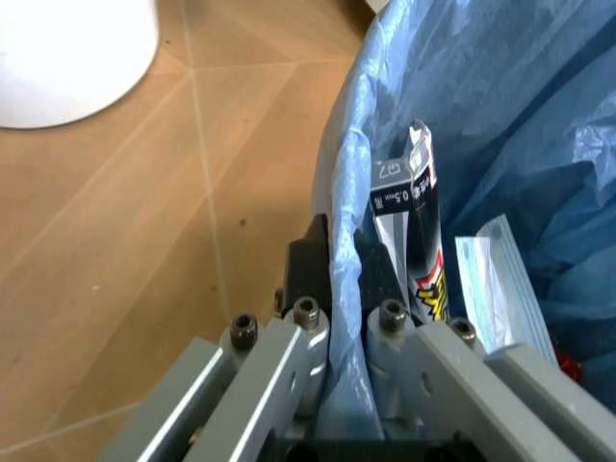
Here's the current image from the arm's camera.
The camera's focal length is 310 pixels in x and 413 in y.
| nearer item, the dark printed packet near (417, 241) vs point (116, 65) | the dark printed packet near (417, 241) |
| measured depth of point (112, 59) | 45 cm |
| point (587, 170) distance to camera | 17 cm |
| depth to point (72, 245) | 40 cm |
| farther from viewpoint point (68, 107) vs point (325, 26) | point (325, 26) |
